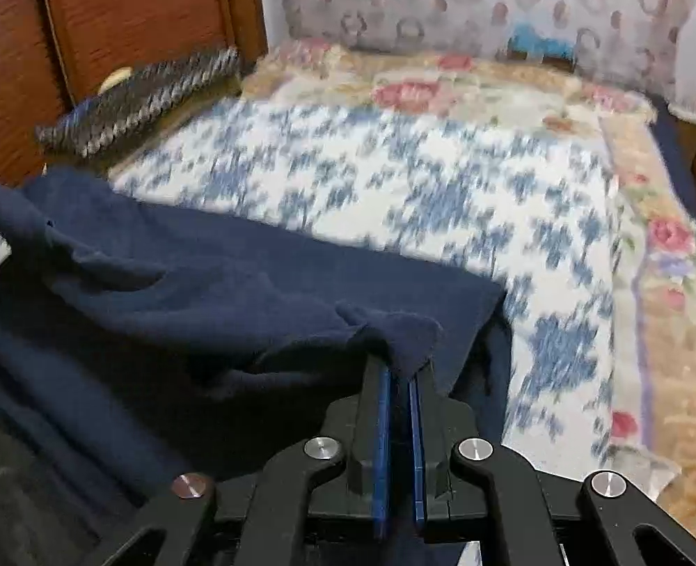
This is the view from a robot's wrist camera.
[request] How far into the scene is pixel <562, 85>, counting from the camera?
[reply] Its depth is about 1.168 meters.
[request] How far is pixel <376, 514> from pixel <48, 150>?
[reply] I'd say 0.664 meters.
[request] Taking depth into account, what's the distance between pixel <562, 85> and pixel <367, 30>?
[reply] It's about 1.307 meters.
